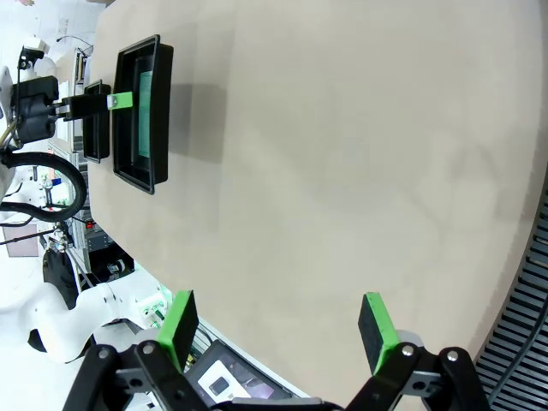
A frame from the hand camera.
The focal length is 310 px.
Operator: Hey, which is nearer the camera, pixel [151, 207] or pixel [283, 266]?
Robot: pixel [283, 266]
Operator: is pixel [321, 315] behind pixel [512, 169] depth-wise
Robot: yes
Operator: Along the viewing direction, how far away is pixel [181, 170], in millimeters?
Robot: 437
